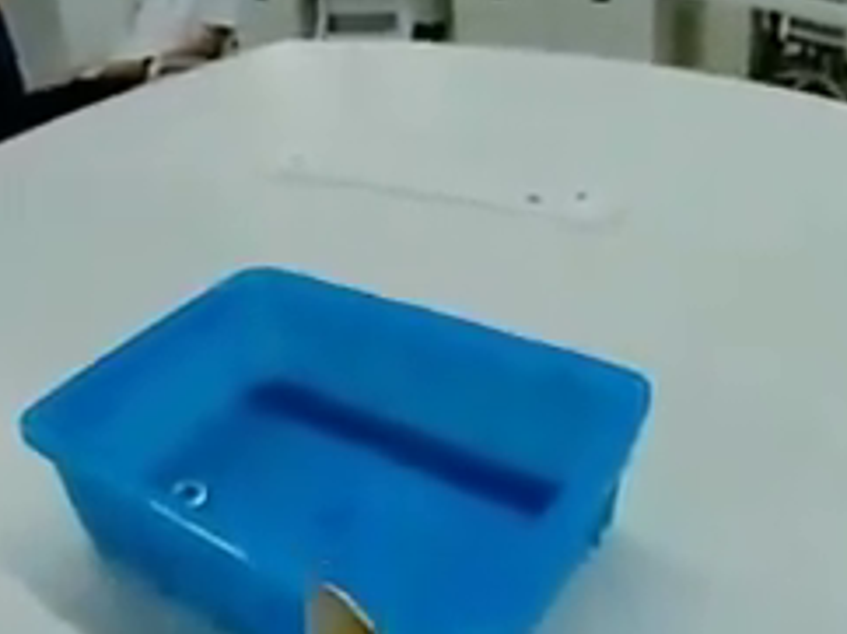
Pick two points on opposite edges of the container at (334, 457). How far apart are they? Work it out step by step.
Real size ≈ 12.6 cm
Edges: (218, 624), (419, 307)
Size in the image = √((419 - 218)² + (624 - 307)²) = 375 px
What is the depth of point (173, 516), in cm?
19.1
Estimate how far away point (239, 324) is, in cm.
29.4
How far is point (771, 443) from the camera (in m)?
0.257
